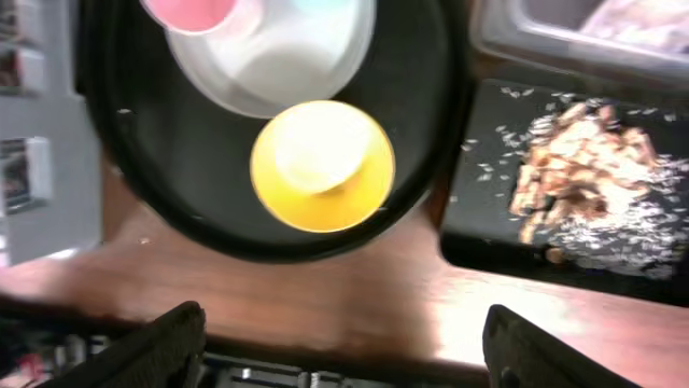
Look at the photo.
how much to nudge the hand left or right for the round tray at (231, 207)
No need to be exact. Say it as you would aloud.
=> left: twelve centimetres
Could you estimate how far the round tray at (231, 207) is from the camera? No need to be exact. Say it as you would aloud.
=> thirty-seven centimetres
